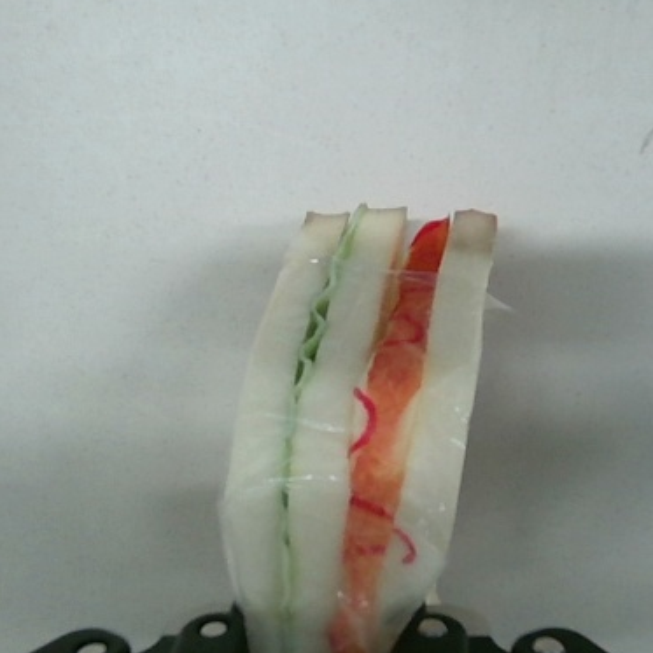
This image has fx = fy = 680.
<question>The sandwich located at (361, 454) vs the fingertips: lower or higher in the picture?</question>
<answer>Higher.</answer>
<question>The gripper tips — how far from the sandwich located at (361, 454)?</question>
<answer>57 mm.</answer>
